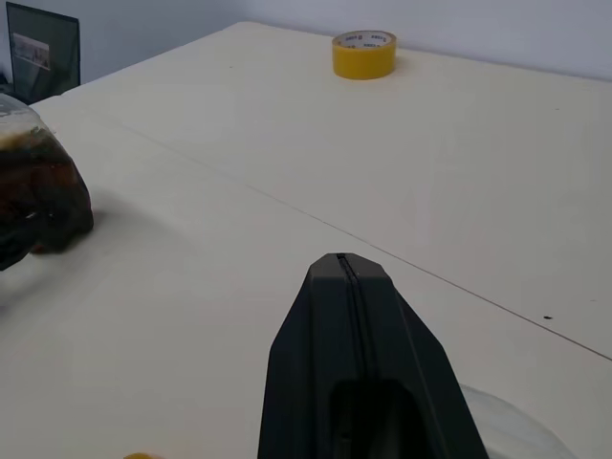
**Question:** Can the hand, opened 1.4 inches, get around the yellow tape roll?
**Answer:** no

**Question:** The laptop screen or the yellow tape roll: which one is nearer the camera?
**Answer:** the yellow tape roll

